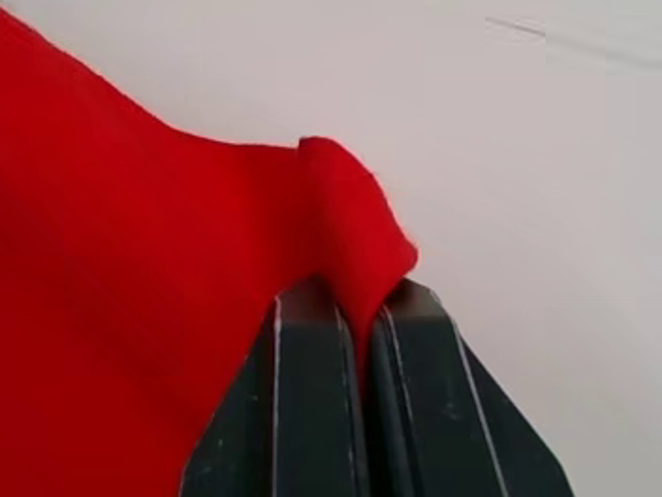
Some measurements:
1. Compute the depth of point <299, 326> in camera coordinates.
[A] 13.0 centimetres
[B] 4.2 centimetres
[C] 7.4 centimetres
C
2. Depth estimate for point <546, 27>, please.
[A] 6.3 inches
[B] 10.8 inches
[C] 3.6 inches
B
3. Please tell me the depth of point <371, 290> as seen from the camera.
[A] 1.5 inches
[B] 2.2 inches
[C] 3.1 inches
C
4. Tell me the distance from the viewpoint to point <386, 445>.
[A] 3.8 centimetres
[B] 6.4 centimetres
B
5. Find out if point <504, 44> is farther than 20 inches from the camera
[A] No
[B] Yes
A
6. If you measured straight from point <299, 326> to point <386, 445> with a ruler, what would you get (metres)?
0.015 metres.
